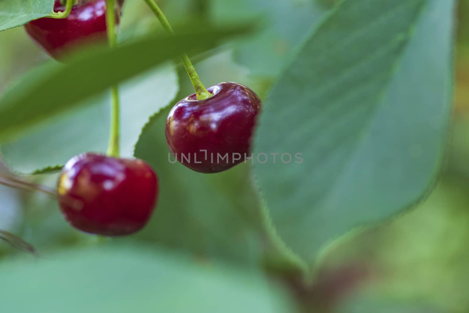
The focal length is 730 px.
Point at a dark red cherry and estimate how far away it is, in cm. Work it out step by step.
Position in the image: (107, 194)
Opposite edges: (57, 190), (156, 198)
Apparent size = sqrt((156 - 57)^2 + (198 - 190)^2) = 99 px
Actual size: about 2.1 cm
Depth = focal length * actual size / apparent size = 730 * 2.1 / 99 = 15.5 cm
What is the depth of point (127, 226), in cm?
15.6
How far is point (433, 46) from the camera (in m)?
0.156
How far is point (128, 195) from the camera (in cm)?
15.4
